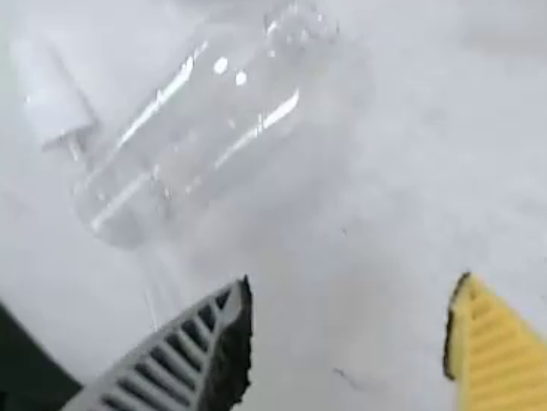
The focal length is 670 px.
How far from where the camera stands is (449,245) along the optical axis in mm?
217

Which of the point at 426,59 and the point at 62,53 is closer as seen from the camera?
the point at 426,59

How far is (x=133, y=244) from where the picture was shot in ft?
0.995

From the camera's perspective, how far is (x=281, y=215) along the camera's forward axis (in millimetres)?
250

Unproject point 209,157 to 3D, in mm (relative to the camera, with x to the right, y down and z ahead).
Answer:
(-24, -18, 260)

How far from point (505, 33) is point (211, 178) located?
0.408ft

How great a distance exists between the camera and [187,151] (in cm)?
26.5

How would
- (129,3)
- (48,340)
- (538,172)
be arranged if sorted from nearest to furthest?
(538,172), (129,3), (48,340)

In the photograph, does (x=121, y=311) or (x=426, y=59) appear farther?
(x=121, y=311)

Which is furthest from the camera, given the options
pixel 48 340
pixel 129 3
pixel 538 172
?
pixel 48 340

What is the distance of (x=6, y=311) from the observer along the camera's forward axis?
0.386 metres

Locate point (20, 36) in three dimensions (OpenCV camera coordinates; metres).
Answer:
(-0.109, -0.073, 0.297)

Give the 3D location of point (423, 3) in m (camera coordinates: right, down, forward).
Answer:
(0.043, -0.058, 0.193)

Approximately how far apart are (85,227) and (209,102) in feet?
0.346

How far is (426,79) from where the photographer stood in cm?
20.1

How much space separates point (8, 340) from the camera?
37.9cm

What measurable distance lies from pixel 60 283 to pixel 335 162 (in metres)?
0.183

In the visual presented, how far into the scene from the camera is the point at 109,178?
0.296 metres

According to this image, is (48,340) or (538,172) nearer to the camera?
(538,172)

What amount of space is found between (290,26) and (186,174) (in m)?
0.079

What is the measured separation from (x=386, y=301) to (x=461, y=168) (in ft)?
0.194

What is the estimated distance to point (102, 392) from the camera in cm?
9.9

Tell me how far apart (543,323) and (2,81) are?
0.830 ft
